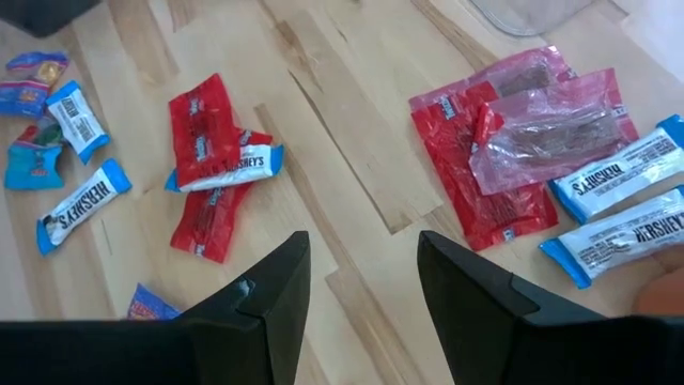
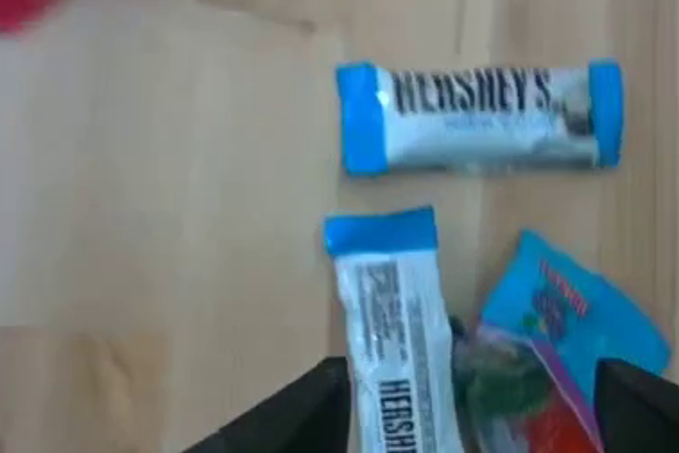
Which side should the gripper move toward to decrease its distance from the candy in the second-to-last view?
left
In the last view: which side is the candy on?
right
